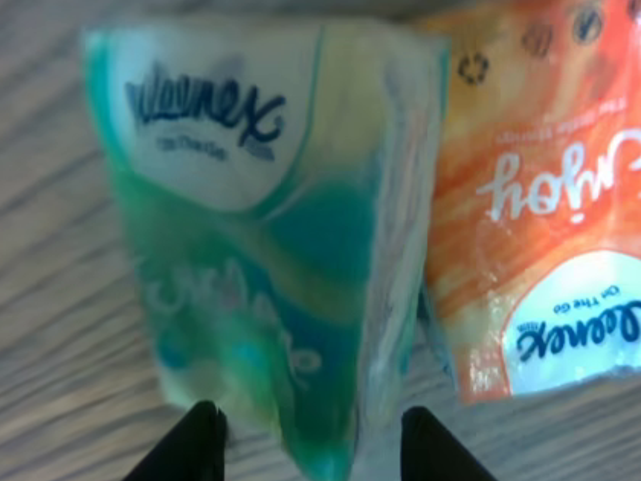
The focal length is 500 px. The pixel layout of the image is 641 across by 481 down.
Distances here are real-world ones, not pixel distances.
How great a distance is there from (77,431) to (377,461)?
0.268 feet

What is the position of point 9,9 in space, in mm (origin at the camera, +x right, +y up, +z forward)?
(-59, 44, 95)

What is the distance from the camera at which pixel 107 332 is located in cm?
12.0

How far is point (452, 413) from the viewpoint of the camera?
0.13m

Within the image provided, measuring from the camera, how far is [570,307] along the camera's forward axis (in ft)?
0.32

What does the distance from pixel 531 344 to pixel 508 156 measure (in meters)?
0.04

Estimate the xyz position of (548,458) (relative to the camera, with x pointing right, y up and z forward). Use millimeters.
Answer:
(65, -62, 138)

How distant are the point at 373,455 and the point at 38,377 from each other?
9.0cm

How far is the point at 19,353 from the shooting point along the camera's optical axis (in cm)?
12.2

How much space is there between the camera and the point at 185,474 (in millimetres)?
68

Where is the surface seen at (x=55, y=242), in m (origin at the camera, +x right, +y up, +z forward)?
(-0.060, 0.000, 0.112)

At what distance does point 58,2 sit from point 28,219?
0.150 feet

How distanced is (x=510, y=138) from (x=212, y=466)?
0.08 m

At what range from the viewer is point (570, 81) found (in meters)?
0.09

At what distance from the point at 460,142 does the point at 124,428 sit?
111 millimetres

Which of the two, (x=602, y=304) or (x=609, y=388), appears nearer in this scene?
(x=602, y=304)

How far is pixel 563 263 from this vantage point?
9.5 cm

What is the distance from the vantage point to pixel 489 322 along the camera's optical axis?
9.7cm

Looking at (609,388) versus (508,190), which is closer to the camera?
(508,190)

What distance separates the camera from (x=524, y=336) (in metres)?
0.10
